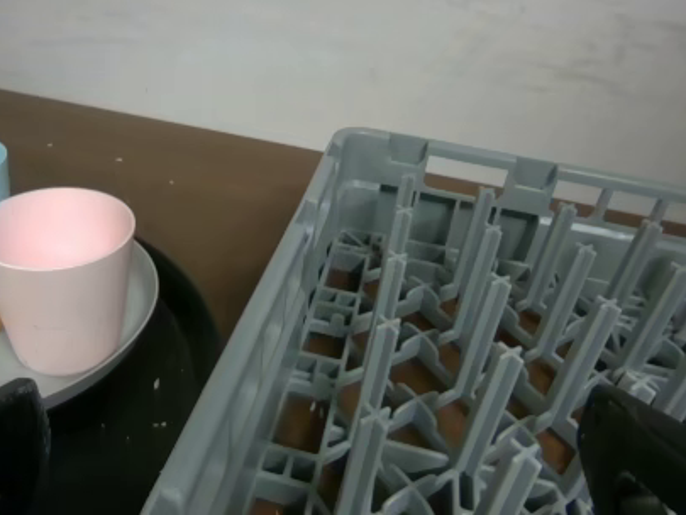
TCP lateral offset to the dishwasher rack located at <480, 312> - Right by 4 inches.
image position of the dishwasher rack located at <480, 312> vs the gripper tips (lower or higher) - Higher.
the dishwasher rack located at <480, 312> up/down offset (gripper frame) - Down by 4 inches.
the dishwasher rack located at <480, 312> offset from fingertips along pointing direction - 7 inches.
